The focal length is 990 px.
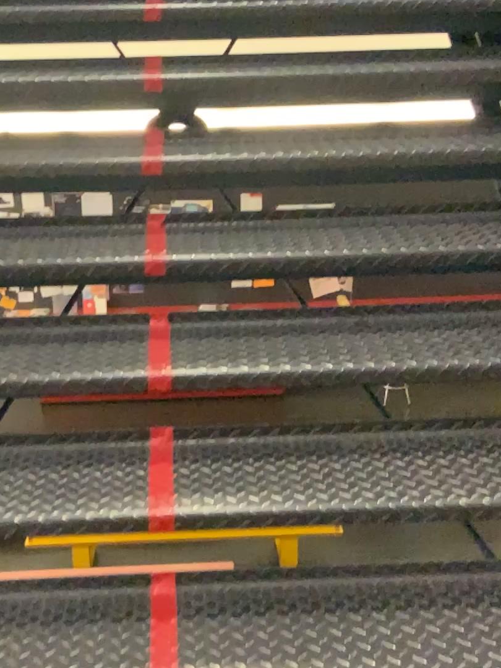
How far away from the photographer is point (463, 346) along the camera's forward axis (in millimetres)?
2165

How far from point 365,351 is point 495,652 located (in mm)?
713

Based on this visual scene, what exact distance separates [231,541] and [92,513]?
0.88 feet

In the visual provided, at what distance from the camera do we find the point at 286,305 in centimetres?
232

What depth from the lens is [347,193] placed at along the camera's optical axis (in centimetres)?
258

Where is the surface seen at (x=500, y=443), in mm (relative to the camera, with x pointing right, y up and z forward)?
(515, -227, 2046)

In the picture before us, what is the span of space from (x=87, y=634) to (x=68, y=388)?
23.8 inches

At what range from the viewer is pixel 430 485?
1891 mm

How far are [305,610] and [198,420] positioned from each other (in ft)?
1.66

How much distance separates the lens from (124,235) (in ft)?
7.88

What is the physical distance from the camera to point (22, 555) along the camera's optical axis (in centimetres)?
184

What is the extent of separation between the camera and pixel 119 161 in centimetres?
260

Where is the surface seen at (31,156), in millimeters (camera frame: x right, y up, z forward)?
(-573, 464, 2603)

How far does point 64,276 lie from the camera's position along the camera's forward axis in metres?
2.30

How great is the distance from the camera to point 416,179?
103 inches

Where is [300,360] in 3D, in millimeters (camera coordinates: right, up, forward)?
(109, -58, 2152)
